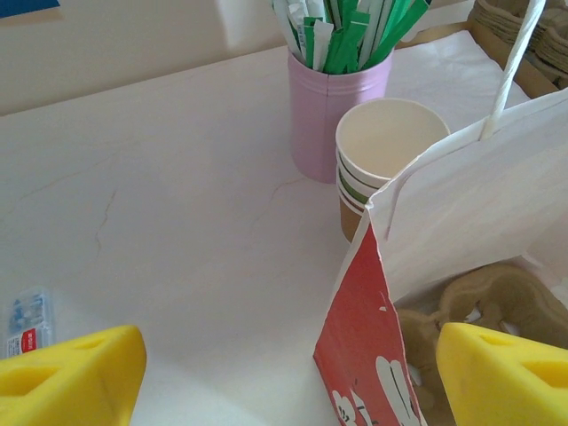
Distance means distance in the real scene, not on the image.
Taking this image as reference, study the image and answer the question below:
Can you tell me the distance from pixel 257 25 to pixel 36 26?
12.48 inches

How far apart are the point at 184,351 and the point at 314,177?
244 mm

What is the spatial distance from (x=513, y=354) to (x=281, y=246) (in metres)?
0.325

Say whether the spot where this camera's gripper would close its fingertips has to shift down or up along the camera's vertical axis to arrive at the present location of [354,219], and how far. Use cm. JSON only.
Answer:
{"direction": "up", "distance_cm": 2.8}

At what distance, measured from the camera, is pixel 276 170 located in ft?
1.484

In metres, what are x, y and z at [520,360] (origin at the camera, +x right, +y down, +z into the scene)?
(0.047, 0.030, 0.069)

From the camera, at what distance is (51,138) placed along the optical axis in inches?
20.02

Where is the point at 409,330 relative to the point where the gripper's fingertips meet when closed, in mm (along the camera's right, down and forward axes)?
(107, 68, 208)

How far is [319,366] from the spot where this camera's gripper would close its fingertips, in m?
0.237

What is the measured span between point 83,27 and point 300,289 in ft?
1.568

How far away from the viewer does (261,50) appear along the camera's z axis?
24.06 inches

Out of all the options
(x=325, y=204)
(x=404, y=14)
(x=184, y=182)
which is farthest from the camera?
(x=184, y=182)

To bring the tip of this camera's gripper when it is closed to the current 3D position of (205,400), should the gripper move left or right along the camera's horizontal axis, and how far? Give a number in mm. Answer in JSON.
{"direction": "left", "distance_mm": 73}

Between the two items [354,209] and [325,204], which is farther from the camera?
[325,204]

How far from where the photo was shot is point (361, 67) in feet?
1.047

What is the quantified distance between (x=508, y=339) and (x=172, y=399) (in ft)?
1.028

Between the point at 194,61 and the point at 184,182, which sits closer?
the point at 184,182

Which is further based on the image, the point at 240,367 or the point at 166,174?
the point at 166,174

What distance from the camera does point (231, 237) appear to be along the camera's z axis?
15.83 inches

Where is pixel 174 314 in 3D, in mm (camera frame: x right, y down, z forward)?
(-113, 105, 357)

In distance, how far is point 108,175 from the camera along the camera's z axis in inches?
18.27

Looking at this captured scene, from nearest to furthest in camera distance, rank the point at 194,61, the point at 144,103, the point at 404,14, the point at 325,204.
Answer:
the point at 404,14 → the point at 325,204 → the point at 144,103 → the point at 194,61

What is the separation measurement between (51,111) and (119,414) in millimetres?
601

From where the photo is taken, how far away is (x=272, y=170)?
45.3 centimetres

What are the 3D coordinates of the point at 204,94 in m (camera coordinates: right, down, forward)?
(-0.125, -0.184, 0.544)

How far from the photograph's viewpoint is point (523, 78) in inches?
18.29

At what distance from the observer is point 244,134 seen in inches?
19.37
